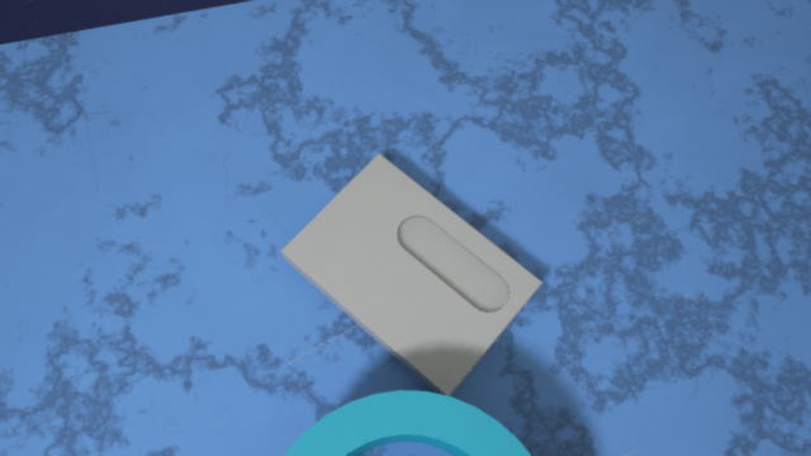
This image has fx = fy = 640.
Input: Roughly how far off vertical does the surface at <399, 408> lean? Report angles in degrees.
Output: 90 degrees
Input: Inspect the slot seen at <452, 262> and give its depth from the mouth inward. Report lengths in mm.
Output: 3 mm
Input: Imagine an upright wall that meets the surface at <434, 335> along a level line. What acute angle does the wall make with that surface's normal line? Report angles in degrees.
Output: 0 degrees
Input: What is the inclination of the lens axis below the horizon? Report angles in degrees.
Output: 68 degrees
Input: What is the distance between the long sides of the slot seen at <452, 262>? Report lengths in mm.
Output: 19 mm
